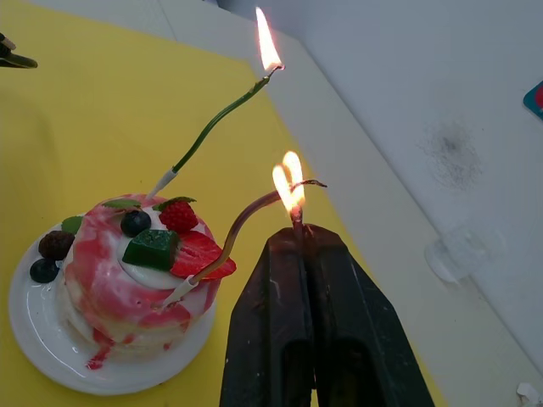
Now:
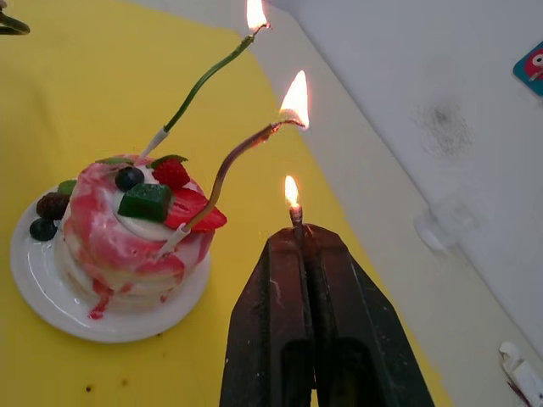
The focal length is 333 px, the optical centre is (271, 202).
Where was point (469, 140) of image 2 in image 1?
[480, 169]
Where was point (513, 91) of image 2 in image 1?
[524, 122]
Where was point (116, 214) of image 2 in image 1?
[121, 261]
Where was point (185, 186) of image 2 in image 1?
[193, 229]
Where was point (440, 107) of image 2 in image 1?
[449, 135]
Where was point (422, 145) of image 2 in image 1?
[432, 173]
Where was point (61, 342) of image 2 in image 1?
[56, 394]
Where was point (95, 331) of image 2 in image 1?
[93, 383]
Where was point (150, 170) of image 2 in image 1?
[157, 213]
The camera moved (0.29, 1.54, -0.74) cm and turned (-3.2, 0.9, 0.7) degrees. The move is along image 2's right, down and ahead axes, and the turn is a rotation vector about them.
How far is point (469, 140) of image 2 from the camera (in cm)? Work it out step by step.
Same point in image 1: (480, 169)
Lens distortion: small
Corrected for the turn = (480, 169) rotated by (3.2, -0.9, -0.7) degrees = (474, 148)
Disparity in y = 148 - 140 = 8 px, too small to triangulate
Depth: about 57.0 cm
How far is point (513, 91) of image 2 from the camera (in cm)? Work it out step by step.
Same point in image 1: (524, 122)
Lens distortion: small
Corrected for the turn = (524, 122) rotated by (3.2, -0.9, -0.7) degrees = (519, 100)
Disparity in y = 100 - 91 = 9 px, too small to triangulate
Depth: about 51.9 cm
